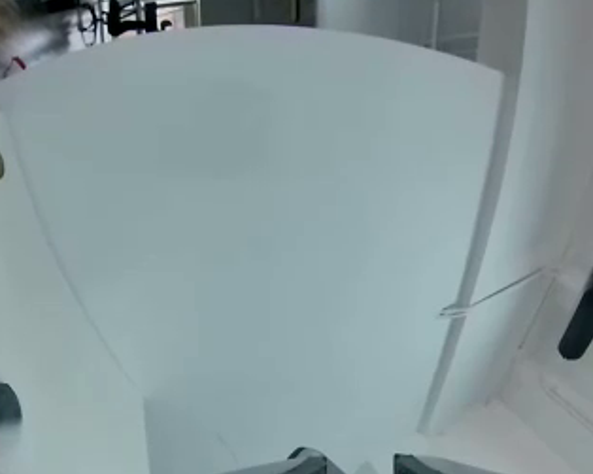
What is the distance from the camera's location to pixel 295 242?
0.81 meters

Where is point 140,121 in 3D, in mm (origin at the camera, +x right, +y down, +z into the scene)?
(-323, -245, 588)

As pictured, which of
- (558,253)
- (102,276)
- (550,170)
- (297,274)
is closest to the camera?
(102,276)

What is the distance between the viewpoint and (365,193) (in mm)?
844

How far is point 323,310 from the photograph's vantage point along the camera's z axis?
0.93 m

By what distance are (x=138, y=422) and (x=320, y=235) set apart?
0.74 metres

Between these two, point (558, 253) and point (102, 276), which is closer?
point (102, 276)

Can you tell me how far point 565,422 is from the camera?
1.30 metres

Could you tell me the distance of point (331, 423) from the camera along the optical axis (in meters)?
1.20

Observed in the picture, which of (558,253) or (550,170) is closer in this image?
(550,170)

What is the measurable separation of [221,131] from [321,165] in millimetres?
260

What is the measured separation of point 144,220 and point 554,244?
2088 mm

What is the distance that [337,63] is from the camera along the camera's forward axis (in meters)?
0.69

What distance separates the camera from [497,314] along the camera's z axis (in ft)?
4.50

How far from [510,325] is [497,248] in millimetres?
848

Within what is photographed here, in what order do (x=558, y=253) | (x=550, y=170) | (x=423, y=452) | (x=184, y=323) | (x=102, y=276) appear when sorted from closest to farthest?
(x=102, y=276), (x=184, y=323), (x=550, y=170), (x=558, y=253), (x=423, y=452)

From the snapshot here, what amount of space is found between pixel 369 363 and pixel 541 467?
206.7 centimetres

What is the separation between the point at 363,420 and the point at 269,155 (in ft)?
4.55

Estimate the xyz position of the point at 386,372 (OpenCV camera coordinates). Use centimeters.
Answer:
(42.3, 65.6, 122.3)

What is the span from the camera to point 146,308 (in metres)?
0.71

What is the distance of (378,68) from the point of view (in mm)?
724

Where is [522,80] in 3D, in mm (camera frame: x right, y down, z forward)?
(773, -639, 831)

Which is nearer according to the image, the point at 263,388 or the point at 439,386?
the point at 263,388
